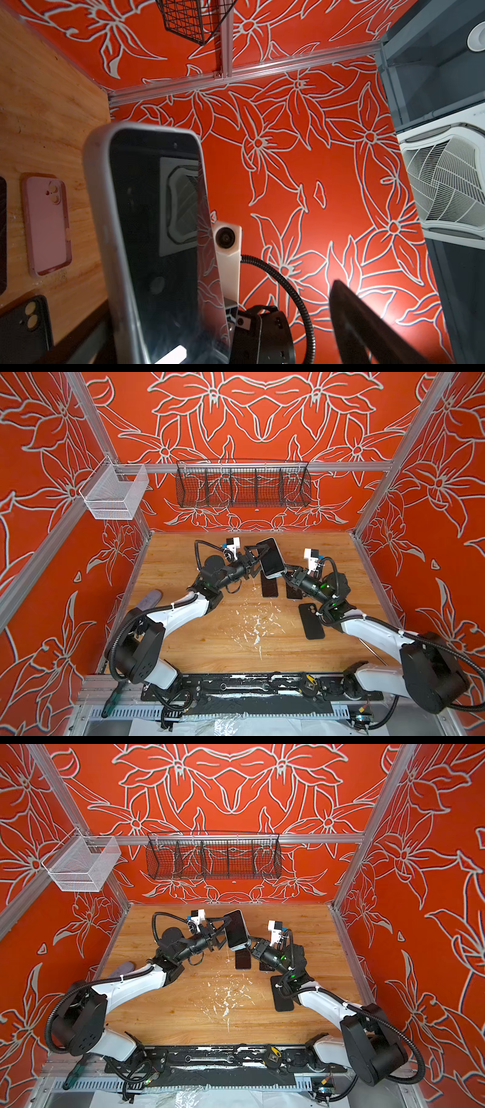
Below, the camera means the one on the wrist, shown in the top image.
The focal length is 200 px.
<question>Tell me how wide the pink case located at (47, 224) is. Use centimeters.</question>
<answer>Roughly 7.1 centimeters.</answer>
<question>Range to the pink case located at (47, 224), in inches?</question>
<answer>Roughly 13.6 inches.</answer>
